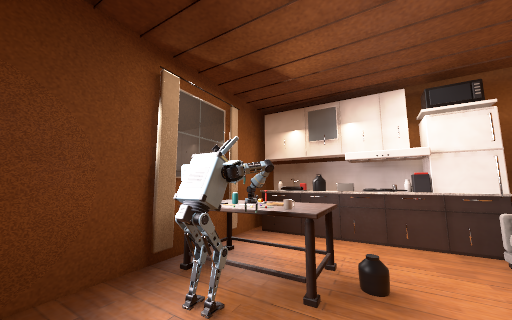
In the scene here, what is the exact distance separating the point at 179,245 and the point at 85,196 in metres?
1.439

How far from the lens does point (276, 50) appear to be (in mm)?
3051

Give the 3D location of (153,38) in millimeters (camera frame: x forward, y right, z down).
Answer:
(2795, -1382, -1638)

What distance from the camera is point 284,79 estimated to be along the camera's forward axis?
3.892 meters

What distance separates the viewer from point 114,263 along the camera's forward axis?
2308mm

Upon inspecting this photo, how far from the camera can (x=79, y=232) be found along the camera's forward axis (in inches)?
80.98

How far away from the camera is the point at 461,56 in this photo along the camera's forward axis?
10.521 ft

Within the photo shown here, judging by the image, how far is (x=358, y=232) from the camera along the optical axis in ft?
12.157

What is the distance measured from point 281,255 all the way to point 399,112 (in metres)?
3.225

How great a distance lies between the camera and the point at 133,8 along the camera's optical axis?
91.32 inches

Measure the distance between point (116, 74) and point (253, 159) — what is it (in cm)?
323.7

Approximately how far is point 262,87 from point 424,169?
338.0 centimetres

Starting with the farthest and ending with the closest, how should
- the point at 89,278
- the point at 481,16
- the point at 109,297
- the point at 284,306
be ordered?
the point at 481,16 → the point at 89,278 → the point at 109,297 → the point at 284,306

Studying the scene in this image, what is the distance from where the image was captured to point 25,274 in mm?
1729

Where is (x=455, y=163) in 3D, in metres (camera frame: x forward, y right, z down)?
(3.226, 3.106, 0.054)

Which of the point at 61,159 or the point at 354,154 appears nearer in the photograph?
the point at 61,159

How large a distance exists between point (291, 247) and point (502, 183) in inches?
124.21

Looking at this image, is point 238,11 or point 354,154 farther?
point 354,154

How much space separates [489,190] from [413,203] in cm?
94.7

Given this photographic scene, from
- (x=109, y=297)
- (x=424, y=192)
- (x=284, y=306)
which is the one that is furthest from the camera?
(x=424, y=192)

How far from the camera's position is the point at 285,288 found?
2.066m

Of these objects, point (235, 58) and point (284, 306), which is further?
point (235, 58)

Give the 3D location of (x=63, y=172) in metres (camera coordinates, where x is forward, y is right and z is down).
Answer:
(1.980, -1.839, 0.119)
